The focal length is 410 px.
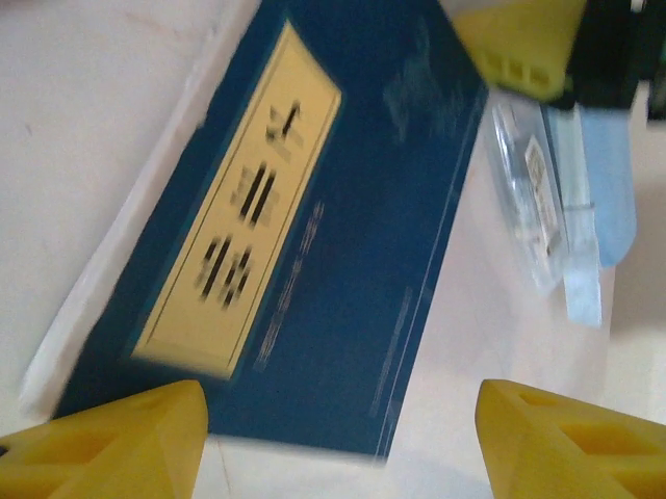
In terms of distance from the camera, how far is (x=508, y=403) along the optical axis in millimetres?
78

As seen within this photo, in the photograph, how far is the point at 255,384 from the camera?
0.124m

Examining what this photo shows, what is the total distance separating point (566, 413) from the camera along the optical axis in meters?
0.072

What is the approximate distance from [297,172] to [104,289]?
0.064 meters

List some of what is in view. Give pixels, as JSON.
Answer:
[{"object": "clear packet", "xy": [526, 198]}]

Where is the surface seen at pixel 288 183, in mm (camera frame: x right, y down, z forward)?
(-14, -20, 128)

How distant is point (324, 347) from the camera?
5.61 inches

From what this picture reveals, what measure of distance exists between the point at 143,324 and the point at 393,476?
0.134 meters

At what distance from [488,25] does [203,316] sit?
0.175 metres

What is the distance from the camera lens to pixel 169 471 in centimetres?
7.6

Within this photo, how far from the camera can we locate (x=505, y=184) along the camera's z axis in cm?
23.4

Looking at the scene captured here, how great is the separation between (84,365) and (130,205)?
0.040 m

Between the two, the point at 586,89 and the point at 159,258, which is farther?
the point at 586,89

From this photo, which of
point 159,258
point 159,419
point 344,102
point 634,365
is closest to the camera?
point 159,419

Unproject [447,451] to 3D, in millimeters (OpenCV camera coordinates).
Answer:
(58, 105, 208)

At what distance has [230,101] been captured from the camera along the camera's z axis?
0.377 ft

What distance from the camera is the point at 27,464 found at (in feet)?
0.198

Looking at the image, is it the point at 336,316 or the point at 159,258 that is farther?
the point at 336,316
